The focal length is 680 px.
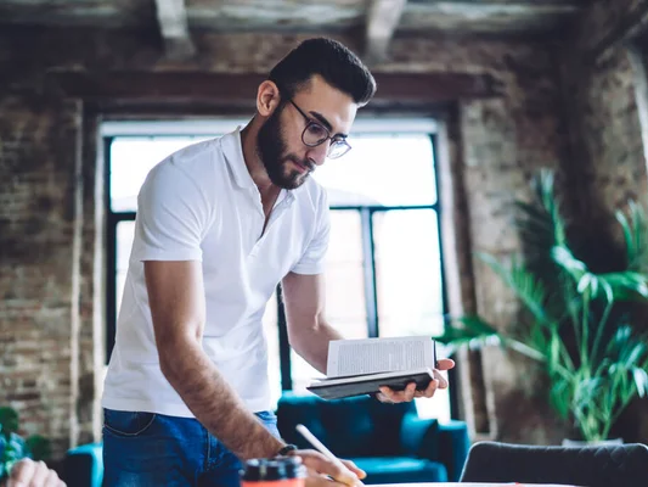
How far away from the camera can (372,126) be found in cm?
499

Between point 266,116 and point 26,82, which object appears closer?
point 266,116

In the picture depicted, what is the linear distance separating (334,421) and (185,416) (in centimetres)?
283

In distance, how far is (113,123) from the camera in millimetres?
4826

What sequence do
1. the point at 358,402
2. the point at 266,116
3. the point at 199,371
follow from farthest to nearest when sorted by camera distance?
the point at 358,402 > the point at 266,116 > the point at 199,371

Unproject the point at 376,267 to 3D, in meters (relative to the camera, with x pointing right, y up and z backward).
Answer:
(0.38, -0.17, -4.91)

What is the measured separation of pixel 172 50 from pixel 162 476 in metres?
3.88

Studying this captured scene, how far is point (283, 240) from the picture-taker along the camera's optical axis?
1.68 meters

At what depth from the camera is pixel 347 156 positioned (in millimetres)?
5060

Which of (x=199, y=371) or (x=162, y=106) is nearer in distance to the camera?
(x=199, y=371)

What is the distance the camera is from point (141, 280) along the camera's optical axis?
1.49m

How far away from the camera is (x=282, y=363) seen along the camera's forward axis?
4684 mm

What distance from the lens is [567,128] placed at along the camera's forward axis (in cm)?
498

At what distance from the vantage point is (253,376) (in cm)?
158

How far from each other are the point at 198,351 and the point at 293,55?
30.3 inches

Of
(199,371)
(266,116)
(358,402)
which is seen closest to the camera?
(199,371)

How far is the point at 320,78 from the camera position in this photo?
5.30ft

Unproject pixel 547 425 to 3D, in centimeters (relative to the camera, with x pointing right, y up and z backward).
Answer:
(150, -122, -452)

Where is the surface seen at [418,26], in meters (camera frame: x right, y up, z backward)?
(0.69, 1.57, -4.90)

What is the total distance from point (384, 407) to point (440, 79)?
7.71 ft

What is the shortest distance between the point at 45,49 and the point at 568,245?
12.5ft

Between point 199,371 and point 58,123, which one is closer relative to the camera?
point 199,371

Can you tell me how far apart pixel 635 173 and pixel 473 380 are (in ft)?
5.62
